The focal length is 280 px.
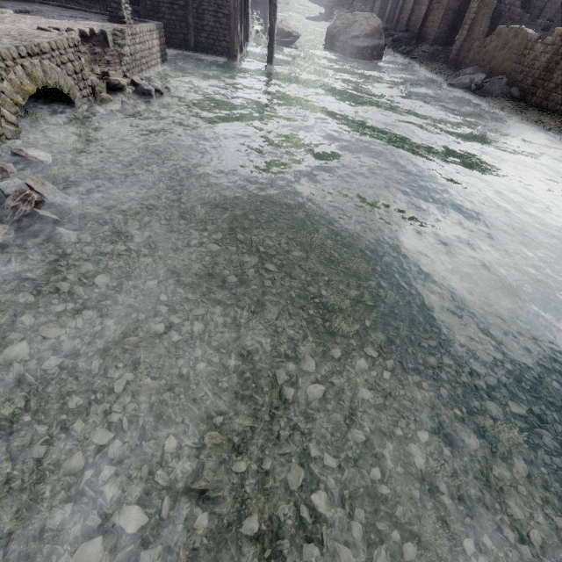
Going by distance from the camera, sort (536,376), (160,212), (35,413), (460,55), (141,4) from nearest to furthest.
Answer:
(35,413) → (536,376) → (160,212) → (141,4) → (460,55)

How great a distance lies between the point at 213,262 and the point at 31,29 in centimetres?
995

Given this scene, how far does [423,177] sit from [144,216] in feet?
31.3

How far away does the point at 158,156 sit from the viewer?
25.3ft

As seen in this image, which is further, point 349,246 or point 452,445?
point 349,246

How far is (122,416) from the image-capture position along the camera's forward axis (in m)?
3.23

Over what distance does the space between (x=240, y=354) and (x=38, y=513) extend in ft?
8.08

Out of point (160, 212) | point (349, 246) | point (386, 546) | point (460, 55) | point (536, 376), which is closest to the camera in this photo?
point (386, 546)

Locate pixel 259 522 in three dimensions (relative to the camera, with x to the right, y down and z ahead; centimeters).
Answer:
(-22, 242, 283)

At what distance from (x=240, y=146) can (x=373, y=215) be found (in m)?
5.04

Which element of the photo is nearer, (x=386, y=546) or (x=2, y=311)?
(x=386, y=546)

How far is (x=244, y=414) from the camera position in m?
3.52

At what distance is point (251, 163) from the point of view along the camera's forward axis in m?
8.48

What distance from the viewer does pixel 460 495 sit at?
3.31 metres

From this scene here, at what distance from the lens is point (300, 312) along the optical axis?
4.85m

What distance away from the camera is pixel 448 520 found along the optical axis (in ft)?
10.2

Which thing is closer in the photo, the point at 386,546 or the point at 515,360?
the point at 386,546

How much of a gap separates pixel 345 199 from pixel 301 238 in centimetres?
261

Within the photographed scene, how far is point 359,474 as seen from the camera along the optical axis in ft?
10.8

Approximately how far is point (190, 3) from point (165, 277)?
1925 cm

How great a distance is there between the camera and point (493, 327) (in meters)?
5.39

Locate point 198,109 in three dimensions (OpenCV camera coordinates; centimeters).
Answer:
(-323, -675, 1105)

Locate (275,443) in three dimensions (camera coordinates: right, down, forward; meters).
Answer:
(-0.07, 1.94, 3.35)
